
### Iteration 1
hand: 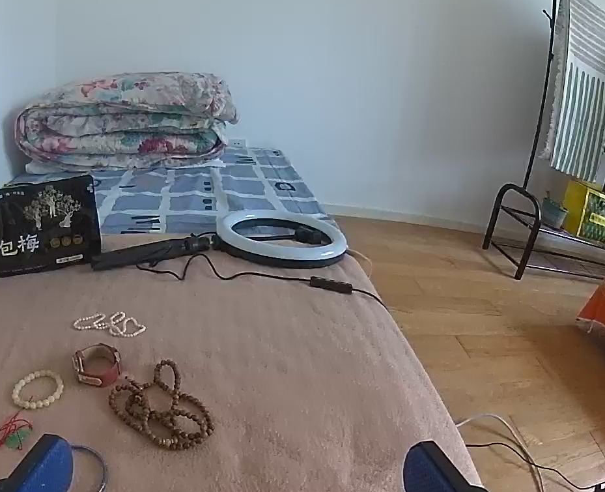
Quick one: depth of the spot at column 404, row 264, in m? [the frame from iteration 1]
1.62 meters.

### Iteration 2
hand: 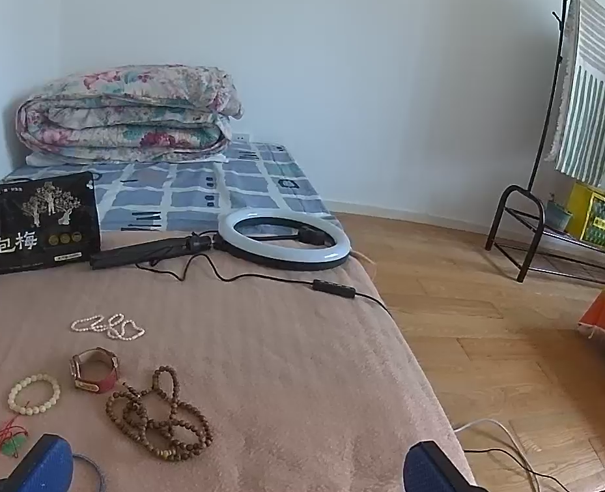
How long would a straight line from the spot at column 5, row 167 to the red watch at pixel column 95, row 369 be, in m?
1.09 meters.
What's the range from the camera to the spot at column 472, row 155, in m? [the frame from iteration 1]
1.98 meters.

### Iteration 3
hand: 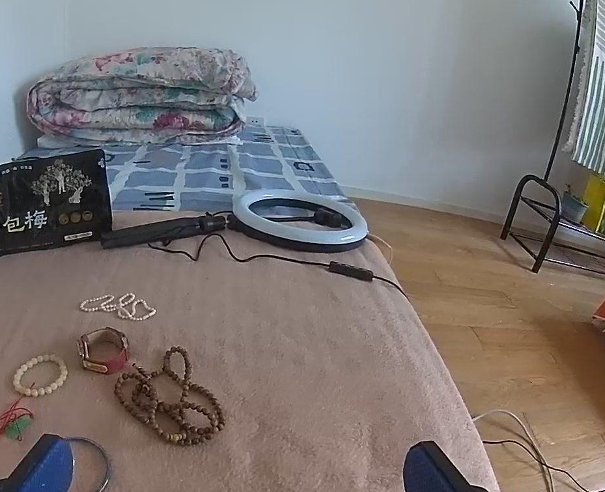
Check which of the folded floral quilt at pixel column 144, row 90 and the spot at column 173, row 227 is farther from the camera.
The folded floral quilt at pixel column 144, row 90.

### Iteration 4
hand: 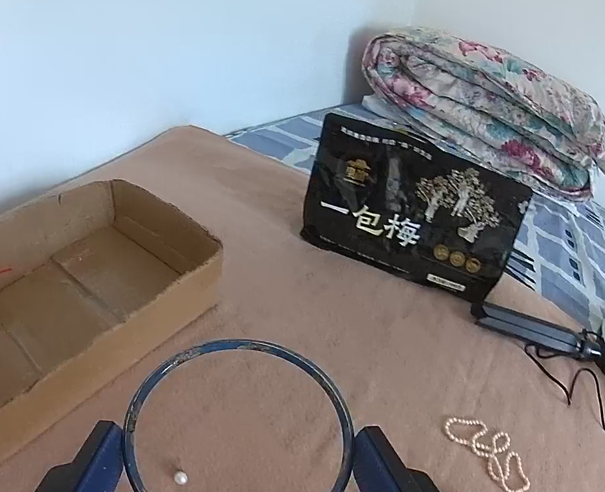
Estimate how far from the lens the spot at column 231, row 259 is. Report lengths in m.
0.41 meters.

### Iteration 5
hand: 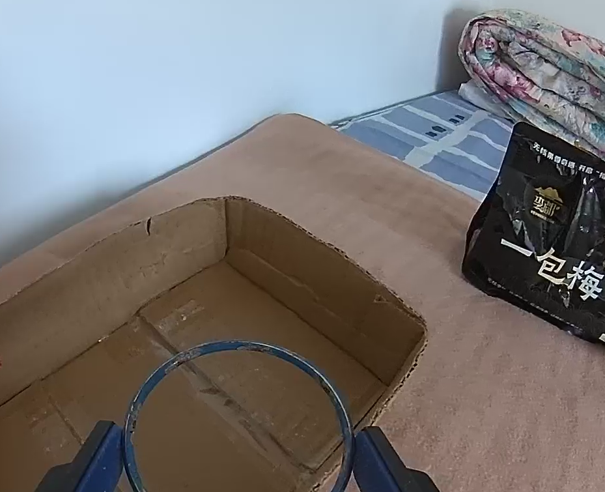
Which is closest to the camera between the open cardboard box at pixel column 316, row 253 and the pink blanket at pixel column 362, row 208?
The open cardboard box.
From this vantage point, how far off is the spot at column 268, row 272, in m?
0.28 meters.
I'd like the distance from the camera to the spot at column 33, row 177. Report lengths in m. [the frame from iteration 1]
1.12 meters.
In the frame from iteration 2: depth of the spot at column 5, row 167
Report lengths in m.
1.06 meters.
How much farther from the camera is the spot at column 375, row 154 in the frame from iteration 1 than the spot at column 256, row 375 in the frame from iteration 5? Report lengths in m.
1.68 meters.
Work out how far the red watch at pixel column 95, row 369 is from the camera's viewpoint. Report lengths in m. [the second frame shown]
0.39 meters.
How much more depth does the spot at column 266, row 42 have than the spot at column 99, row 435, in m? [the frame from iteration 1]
1.29 meters.
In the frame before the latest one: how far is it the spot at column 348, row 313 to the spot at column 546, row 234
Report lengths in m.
0.62 meters.
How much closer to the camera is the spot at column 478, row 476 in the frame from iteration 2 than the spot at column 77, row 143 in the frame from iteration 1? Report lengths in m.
0.43 meters.
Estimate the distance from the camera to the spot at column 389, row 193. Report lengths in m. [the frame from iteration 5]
0.43 meters.
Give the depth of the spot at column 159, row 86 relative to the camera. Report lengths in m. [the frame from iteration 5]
0.37 meters.
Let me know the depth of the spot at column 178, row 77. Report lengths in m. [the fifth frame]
0.38 meters.
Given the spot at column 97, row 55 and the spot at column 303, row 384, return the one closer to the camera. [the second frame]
The spot at column 303, row 384.
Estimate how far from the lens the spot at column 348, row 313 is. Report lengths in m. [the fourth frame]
0.38 meters.
